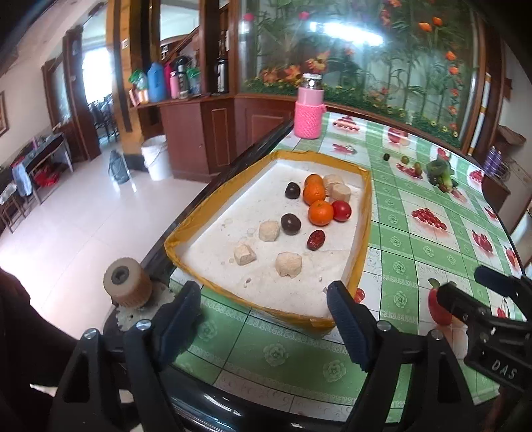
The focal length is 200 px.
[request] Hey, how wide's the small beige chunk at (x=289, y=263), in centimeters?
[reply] 2.7cm.
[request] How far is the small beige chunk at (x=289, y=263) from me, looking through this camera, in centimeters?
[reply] 20.7cm.
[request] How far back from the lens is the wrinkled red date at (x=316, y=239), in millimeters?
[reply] 238mm.
